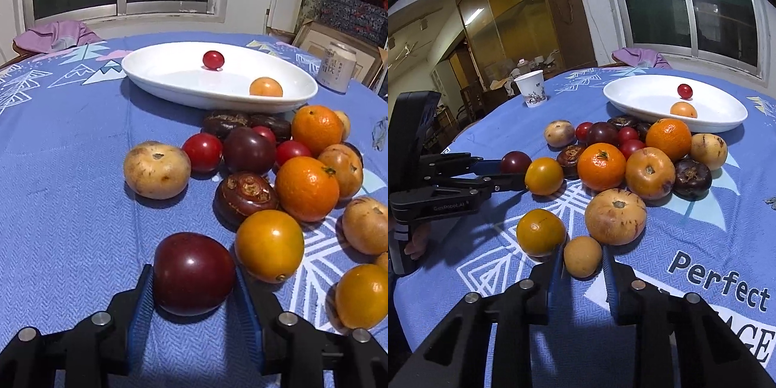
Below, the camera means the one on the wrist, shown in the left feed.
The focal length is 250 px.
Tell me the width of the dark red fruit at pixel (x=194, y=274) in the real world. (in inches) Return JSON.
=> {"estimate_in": 1.4}
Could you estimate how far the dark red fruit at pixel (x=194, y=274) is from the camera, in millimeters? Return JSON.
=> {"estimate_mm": 99}
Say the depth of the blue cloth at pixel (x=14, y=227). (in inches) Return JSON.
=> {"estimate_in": 5.6}
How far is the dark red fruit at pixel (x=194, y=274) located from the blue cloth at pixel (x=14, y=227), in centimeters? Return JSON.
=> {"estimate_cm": 13.3}
